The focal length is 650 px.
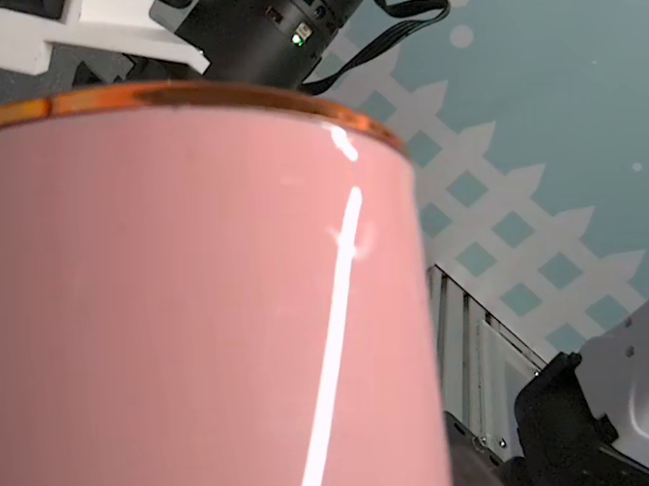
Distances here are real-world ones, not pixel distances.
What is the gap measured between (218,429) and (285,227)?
0.69 inches

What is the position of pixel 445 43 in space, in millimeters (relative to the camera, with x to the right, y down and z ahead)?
(114, -189, 673)

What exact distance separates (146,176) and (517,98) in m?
0.67

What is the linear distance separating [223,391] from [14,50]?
185 mm

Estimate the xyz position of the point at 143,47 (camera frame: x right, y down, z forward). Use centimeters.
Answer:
(-6.9, -7.1, 23.5)

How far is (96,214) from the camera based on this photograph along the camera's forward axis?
55 mm

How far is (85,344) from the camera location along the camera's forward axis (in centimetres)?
5.5

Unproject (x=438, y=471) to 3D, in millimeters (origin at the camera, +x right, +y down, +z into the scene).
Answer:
(11, 22, 78)

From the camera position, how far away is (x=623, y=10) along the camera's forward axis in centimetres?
63.8

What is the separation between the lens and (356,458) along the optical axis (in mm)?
66

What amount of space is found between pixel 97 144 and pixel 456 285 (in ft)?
2.46

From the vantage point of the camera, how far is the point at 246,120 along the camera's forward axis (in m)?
0.06

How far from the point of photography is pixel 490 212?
0.75 meters

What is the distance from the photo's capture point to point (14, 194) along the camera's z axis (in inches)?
2.20

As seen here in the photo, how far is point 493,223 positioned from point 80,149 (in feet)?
2.37

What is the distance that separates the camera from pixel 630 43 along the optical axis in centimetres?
65.0

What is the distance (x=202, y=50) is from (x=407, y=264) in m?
0.21

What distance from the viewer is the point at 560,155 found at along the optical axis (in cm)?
70.7
